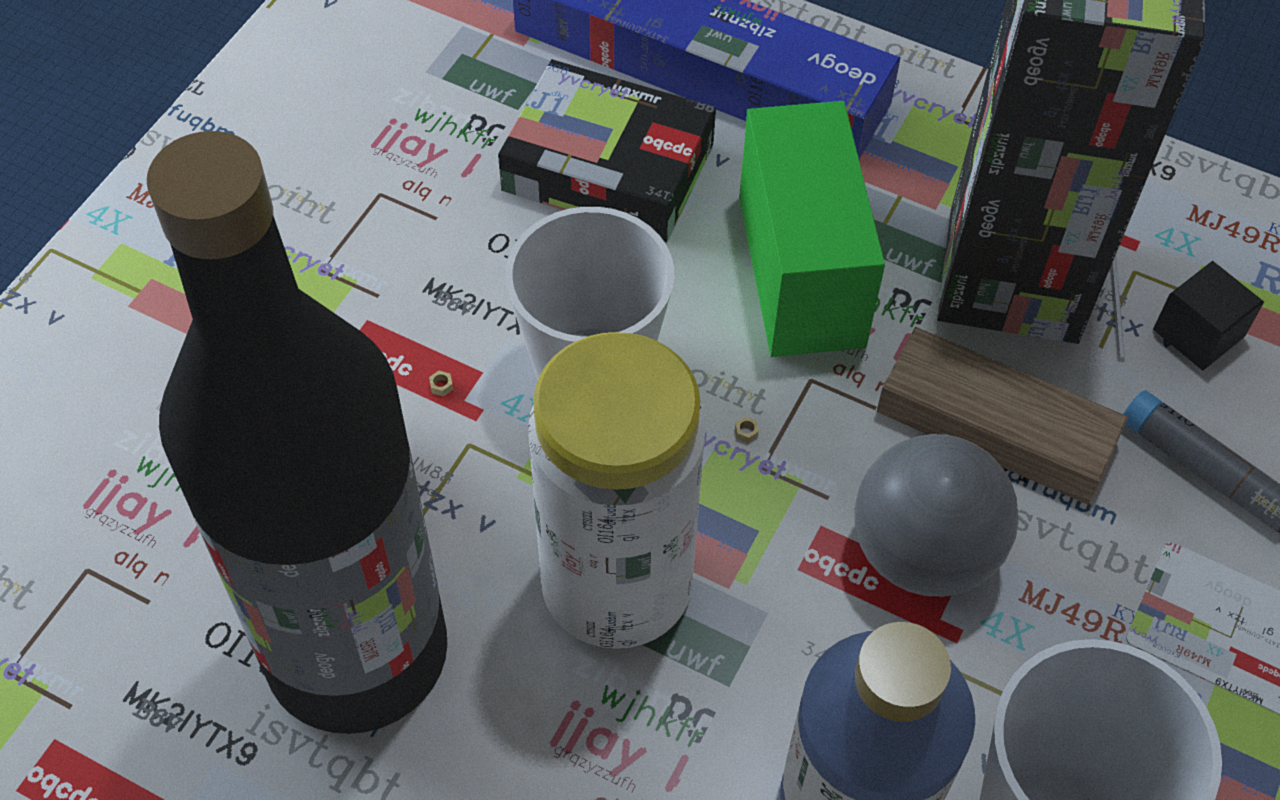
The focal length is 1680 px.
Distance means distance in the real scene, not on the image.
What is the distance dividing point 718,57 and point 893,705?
0.391 m

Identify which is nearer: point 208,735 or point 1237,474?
point 208,735

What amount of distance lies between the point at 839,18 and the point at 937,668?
446 millimetres

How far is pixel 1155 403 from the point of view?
0.742 m

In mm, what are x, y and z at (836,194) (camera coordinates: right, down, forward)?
(87, -91, 743)

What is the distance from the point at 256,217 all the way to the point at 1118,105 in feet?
1.172

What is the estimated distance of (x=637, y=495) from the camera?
1.922ft

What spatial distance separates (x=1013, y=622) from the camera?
0.703 meters

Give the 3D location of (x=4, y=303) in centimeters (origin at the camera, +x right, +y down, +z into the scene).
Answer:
(-29.7, -4.5, 78.5)

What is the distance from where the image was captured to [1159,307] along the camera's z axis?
791 mm

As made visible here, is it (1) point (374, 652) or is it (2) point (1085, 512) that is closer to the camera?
(1) point (374, 652)

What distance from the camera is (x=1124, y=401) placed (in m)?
0.763

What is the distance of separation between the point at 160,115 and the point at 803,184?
116.0 cm

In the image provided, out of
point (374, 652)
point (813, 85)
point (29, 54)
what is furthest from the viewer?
point (29, 54)

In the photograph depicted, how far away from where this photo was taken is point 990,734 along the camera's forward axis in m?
0.677

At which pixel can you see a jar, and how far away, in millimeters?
(616, 487), 580 millimeters

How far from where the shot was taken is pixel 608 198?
79.6cm

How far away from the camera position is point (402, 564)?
1.932ft
